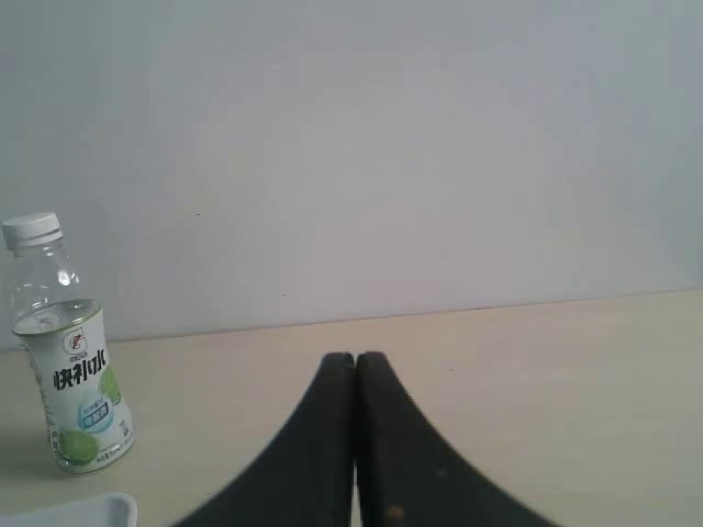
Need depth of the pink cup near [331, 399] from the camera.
not in the image
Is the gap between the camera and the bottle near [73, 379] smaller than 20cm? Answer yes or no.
no
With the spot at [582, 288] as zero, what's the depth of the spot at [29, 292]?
-26.7cm
